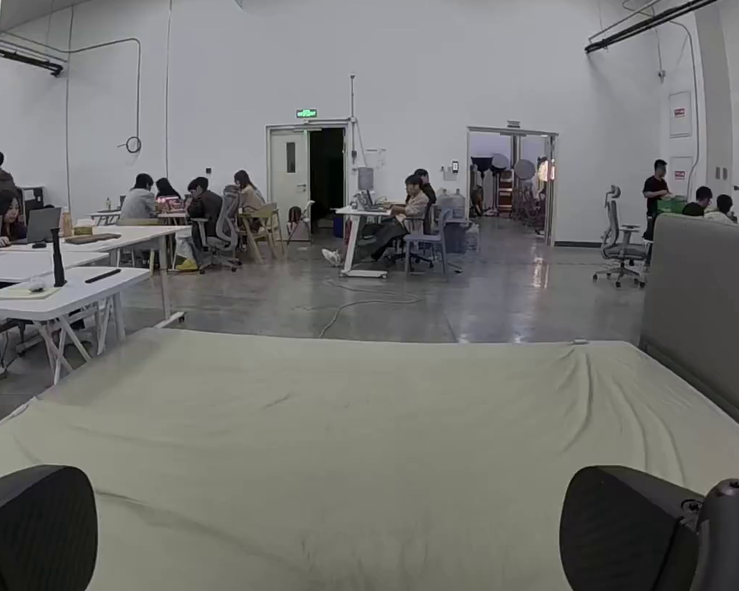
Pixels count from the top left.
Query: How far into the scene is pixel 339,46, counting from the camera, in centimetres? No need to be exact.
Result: 636 cm, roughly.
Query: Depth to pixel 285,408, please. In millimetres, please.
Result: About 1038 mm from the camera.
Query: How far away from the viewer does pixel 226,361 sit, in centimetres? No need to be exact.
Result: Its depth is about 130 cm.
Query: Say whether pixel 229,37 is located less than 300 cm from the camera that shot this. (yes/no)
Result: No.
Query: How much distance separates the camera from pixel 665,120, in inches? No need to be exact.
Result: Pixel 665,120 sits about 252 in away.
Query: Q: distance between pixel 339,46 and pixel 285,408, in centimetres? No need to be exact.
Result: 705 cm
